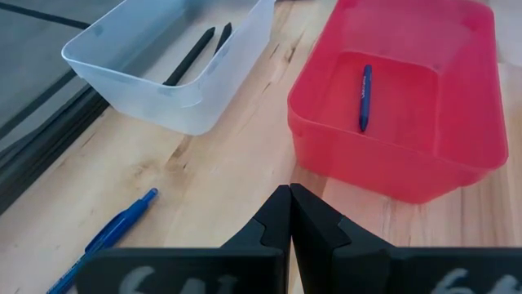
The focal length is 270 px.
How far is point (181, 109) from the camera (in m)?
0.203
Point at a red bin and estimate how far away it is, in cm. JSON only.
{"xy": [430, 146], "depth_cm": 22.7}
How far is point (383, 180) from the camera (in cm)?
18.6
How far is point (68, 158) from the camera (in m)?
0.230
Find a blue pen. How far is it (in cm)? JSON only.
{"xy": [124, 220], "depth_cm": 19.0}
